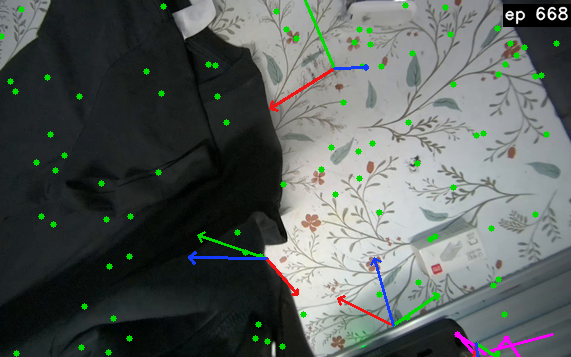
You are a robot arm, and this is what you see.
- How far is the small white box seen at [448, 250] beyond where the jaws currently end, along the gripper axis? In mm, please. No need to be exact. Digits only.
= 78
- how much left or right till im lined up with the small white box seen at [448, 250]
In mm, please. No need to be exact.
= right 168
